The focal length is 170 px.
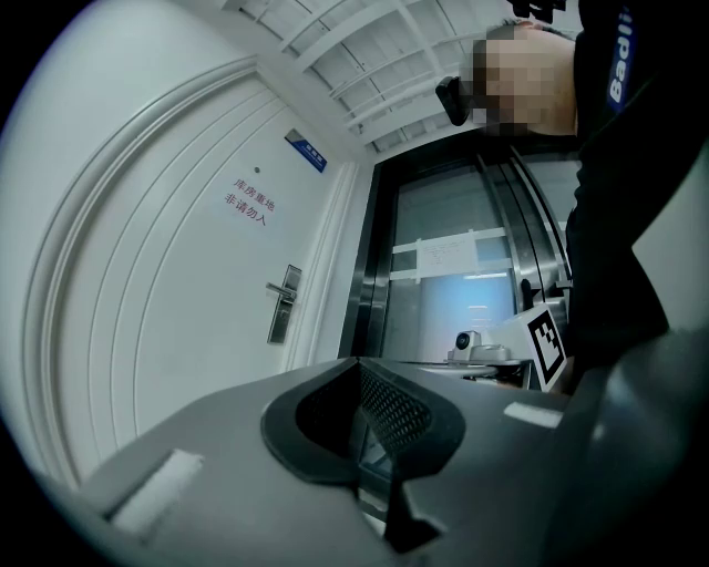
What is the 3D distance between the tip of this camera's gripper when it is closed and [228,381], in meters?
0.621

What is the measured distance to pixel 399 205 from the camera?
3.887 ft

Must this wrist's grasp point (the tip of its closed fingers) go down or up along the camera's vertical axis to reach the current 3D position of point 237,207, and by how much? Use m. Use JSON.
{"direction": "up", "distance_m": 0.324}

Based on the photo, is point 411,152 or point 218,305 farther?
point 411,152

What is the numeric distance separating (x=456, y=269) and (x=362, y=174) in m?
1.014

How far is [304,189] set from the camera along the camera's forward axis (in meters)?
0.764

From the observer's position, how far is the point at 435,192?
1043mm

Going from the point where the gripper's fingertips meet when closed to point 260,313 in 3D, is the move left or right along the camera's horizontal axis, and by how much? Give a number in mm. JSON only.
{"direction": "left", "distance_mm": 363}

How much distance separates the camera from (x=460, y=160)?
1021 millimetres

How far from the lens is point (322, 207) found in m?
0.869

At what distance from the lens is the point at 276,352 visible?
60.3cm

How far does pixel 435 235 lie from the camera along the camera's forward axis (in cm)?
92.0

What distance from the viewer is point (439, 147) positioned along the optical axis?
1.093m

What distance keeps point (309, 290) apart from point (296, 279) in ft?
0.249

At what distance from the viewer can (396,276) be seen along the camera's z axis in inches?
38.28

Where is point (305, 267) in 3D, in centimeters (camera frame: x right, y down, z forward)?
(-23.3, -6.4, 75.1)

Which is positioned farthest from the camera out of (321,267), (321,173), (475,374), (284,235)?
(321,173)

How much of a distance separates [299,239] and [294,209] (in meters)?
0.145

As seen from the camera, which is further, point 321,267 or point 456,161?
point 456,161

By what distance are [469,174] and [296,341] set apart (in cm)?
148.8

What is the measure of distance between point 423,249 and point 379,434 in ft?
3.188

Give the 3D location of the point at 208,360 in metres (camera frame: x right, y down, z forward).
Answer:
(-0.469, 0.254, 0.401)

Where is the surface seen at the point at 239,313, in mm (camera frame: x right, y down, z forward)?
(-402, 114, 508)

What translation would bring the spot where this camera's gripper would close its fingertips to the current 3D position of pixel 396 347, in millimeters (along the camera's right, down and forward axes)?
(200, 287, 703)

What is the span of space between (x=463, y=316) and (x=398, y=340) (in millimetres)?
342

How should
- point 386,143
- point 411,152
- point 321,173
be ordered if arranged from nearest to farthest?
point 321,173, point 411,152, point 386,143

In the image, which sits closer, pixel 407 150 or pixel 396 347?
pixel 396 347
